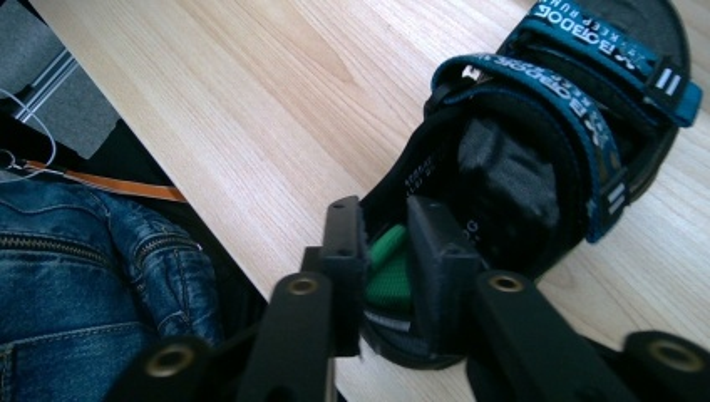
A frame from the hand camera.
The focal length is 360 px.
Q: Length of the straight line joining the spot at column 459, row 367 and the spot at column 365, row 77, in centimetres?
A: About 16.0 cm apart.
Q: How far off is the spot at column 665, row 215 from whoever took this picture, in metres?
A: The spot at column 665, row 215 sits about 0.162 m away.
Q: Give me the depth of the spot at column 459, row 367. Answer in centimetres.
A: 17.1 cm.
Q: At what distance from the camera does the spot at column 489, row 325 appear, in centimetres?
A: 6.3 cm from the camera.
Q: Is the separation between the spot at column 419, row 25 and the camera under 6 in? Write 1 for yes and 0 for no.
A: 0
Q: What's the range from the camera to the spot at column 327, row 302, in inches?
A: It's about 2.6 in away.
